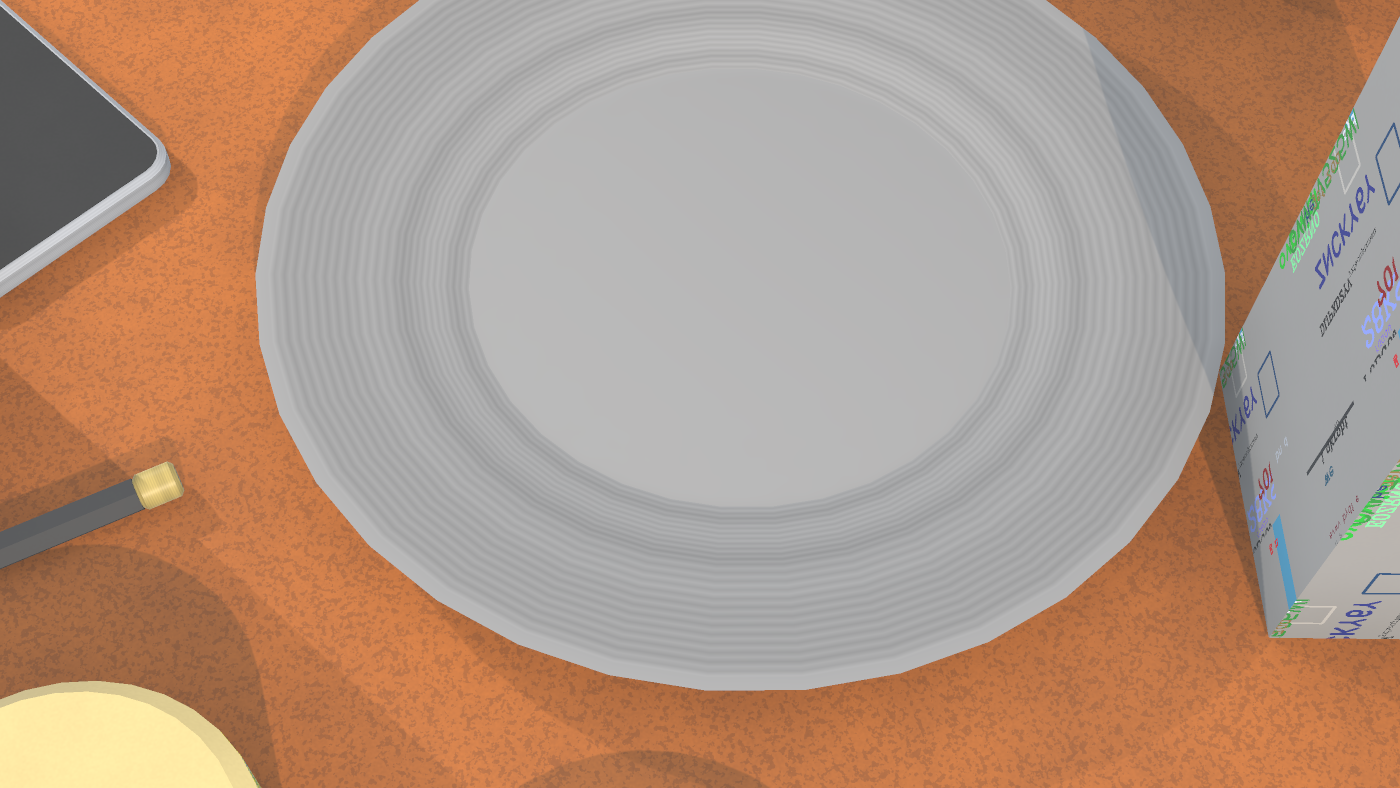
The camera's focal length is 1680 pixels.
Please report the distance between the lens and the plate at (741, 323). 43.5 cm
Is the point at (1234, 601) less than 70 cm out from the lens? Yes
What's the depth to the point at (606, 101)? 47.5 cm
